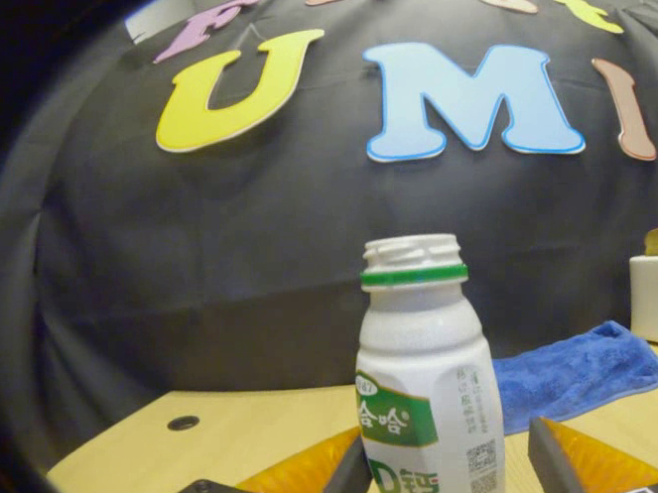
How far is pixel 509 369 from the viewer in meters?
0.31

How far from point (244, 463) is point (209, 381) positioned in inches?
10.60

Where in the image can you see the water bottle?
(427,405)

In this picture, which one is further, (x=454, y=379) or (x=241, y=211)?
(x=241, y=211)

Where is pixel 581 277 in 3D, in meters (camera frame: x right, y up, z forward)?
(0.380, -0.043, 0.370)

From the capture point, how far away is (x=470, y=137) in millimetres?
421

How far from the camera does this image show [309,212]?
0.46 metres

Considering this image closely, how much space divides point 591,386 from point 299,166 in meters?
0.50

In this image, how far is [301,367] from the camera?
44.4cm

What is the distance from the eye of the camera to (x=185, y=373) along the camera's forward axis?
496 mm

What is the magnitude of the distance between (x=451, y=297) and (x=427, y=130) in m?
0.42

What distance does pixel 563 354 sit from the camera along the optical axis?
27.4 cm

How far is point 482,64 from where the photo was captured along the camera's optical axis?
0.43 metres

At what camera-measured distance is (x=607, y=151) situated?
38.5 centimetres

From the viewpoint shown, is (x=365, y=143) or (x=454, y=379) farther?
(x=365, y=143)

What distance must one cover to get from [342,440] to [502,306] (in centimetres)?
37.1

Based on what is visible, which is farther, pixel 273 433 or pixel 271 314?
pixel 271 314

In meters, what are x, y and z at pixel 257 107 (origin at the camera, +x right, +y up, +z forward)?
(-0.146, 0.272, 0.503)
